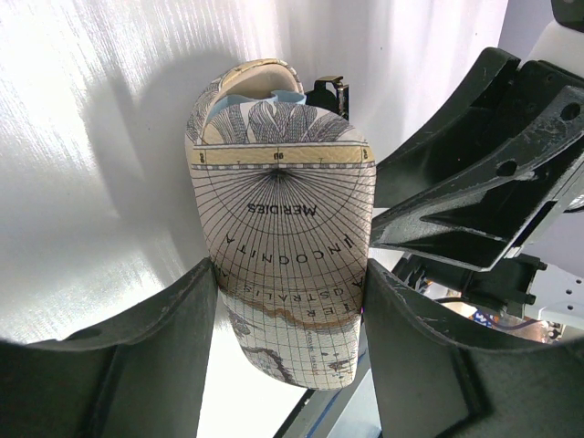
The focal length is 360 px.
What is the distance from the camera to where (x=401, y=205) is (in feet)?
0.628

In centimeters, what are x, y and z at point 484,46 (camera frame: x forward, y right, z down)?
(46.3, 24.9, -23.1)

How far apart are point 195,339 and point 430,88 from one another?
34.9cm

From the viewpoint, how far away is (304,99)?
14.6cm

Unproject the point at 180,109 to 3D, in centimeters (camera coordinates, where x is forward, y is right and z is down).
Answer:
(13.8, -4.5, -4.3)

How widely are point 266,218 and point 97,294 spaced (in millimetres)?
73

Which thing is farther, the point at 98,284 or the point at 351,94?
the point at 351,94

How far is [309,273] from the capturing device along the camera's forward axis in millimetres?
130

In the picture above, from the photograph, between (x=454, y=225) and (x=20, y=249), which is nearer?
(x=20, y=249)

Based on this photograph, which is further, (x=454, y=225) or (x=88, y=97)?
(x=454, y=225)

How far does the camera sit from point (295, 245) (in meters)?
0.124

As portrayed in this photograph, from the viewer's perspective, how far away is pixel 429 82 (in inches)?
13.57

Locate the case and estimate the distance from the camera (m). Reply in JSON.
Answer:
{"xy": [278, 210], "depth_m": 0.119}

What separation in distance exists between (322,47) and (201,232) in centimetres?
12.0

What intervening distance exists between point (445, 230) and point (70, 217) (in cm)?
18.3

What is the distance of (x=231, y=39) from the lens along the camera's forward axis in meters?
0.146

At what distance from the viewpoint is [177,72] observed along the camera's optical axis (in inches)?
5.17

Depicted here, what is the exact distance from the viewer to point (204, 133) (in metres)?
0.114
